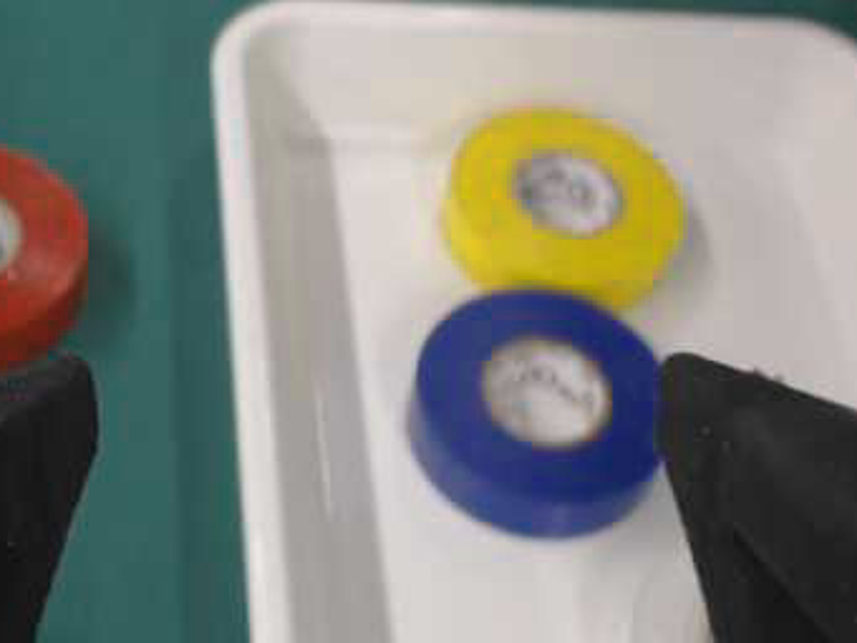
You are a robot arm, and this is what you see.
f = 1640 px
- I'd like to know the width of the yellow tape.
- 7.1 cm
